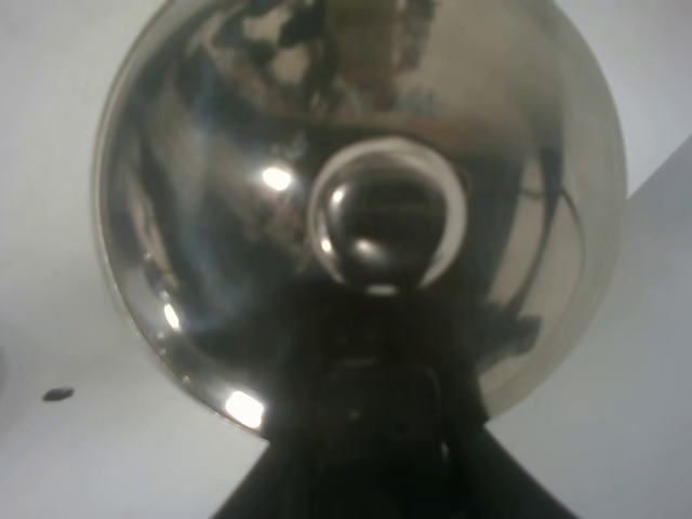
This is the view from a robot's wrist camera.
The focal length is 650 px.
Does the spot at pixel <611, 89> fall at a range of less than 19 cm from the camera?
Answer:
no
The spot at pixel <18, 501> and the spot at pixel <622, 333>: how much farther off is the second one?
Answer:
5 cm
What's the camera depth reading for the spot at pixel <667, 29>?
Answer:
26 cm
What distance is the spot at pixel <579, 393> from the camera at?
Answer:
37 cm
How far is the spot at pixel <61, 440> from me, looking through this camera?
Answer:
28 cm
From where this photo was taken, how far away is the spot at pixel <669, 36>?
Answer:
27 cm
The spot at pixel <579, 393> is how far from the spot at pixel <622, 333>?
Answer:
4 cm
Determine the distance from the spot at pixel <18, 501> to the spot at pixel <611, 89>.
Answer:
32 cm
